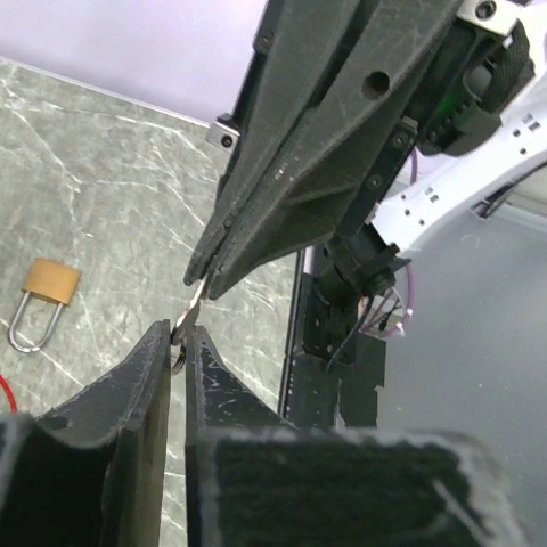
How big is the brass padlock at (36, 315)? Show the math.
Actual size ~ 11.1 cm
Opposite edges: (21, 351), (59, 264)
Apparent size = sqrt((59 - 21)**2 + (351 - 264)**2) = 95 px
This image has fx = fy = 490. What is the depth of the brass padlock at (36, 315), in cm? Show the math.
Distance = focal length * actual size / apparent size = 490 * 11.1 / 95 = 57.3 cm
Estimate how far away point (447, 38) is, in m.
0.167
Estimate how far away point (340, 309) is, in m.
0.638
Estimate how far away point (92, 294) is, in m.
0.600
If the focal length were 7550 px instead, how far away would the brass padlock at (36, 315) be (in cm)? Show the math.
Distance = focal length * actual size / apparent size = 7550 * 11.1 / 95 = 882.2 cm
